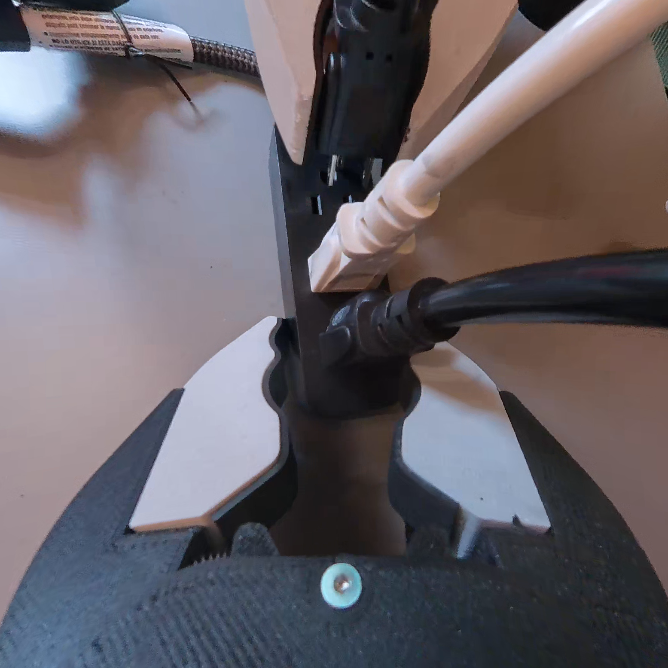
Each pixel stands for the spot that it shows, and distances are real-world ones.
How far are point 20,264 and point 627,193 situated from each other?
307mm

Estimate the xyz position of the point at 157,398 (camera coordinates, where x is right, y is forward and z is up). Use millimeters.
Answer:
(-66, 132, -25)

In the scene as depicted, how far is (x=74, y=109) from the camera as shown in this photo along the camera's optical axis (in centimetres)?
14.8

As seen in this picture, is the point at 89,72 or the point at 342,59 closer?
the point at 342,59

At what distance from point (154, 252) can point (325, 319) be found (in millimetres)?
77

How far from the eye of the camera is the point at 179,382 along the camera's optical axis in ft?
0.44

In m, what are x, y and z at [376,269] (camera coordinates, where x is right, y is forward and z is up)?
(0.014, 0.111, 0.020)

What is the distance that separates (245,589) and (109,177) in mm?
159

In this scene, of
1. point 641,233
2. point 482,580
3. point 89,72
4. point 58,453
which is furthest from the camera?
point 641,233

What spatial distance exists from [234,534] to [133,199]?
138mm

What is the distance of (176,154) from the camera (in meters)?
0.15

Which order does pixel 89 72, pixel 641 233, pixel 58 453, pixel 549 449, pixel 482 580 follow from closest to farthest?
pixel 482 580
pixel 549 449
pixel 58 453
pixel 89 72
pixel 641 233

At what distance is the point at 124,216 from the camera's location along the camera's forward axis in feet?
0.47

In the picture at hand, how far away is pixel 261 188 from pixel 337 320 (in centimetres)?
8.8

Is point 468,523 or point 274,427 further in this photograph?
point 274,427

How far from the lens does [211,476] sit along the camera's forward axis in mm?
69

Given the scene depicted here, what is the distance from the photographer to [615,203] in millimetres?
204

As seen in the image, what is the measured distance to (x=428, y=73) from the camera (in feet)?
0.33

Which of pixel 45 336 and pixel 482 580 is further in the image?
pixel 45 336

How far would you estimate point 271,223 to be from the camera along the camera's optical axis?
15.6 centimetres

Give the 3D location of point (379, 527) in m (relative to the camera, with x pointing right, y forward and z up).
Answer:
(0.019, 0.138, -0.080)

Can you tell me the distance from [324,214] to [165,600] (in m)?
0.12

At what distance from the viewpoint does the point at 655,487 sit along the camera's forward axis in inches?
6.68
